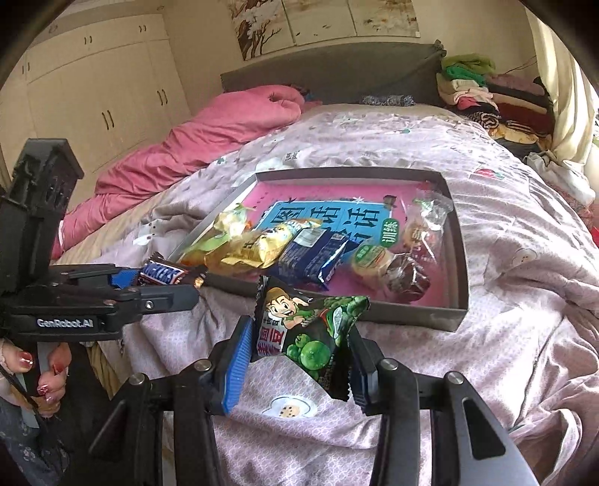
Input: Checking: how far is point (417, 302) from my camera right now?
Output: 15.5 cm.
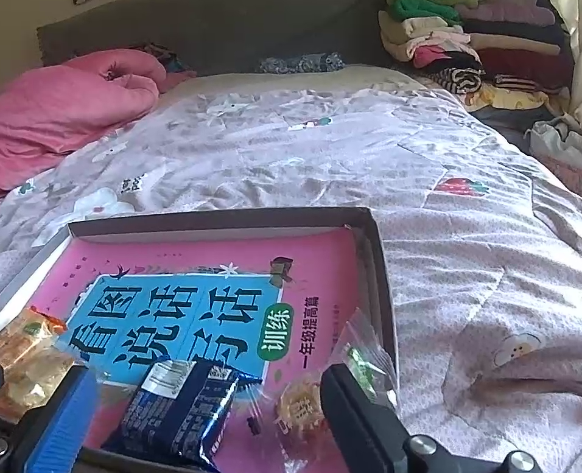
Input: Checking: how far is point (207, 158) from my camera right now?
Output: 56.7 cm.
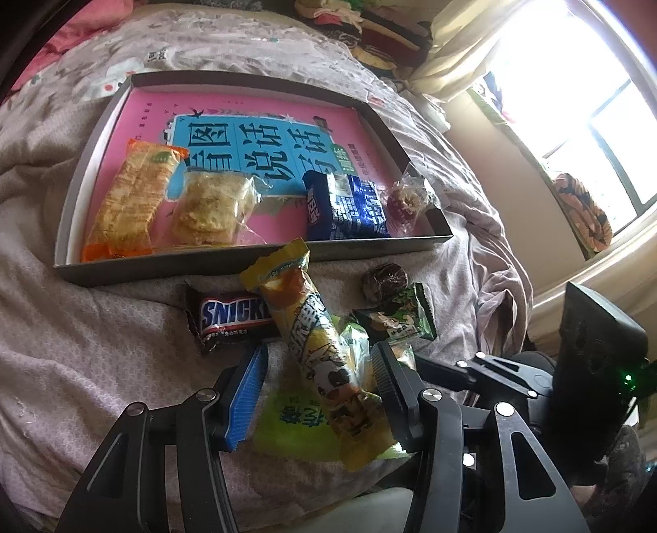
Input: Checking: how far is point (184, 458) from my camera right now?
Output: 4.6 cm.
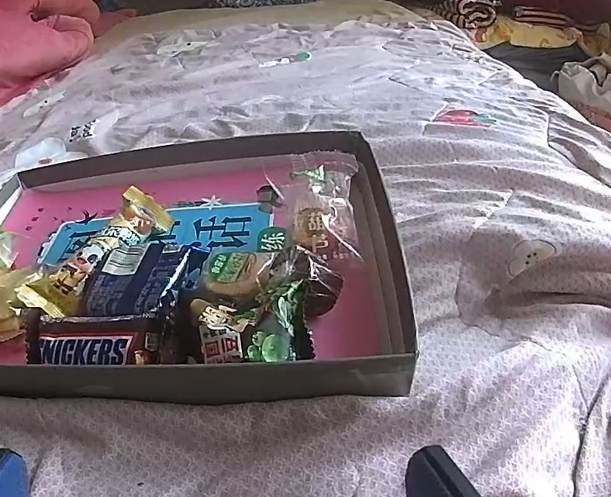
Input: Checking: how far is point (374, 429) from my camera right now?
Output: 18.7 cm.
